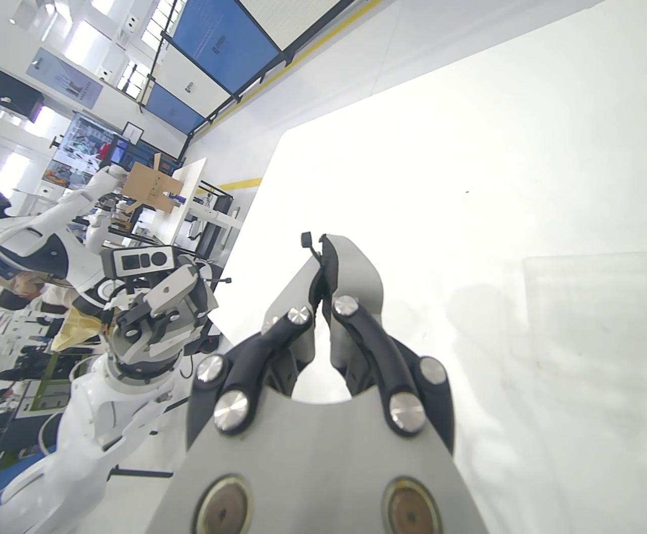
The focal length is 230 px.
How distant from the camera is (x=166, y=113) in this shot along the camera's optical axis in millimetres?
4212

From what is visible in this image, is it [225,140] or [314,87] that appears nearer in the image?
[314,87]

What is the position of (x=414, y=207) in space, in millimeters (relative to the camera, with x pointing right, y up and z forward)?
(108, 62, 323)

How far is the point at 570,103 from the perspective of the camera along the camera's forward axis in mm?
238

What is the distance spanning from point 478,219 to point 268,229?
18.07 inches

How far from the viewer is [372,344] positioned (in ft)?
0.247

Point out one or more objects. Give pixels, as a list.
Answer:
- black zip tie (306, 239)

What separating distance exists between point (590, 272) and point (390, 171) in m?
0.267

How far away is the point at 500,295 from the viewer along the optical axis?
22.9 centimetres

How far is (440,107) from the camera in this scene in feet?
1.126

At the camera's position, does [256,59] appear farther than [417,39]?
Yes

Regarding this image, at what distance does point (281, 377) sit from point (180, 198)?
5.730 feet

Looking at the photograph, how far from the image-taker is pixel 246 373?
0.216 feet

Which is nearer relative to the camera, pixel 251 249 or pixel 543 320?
pixel 543 320

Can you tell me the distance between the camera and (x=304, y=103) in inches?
91.98

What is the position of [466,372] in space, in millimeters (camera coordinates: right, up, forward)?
(129, -123, 228)

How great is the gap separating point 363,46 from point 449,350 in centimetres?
252.8

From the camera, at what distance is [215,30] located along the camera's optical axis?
2788 mm
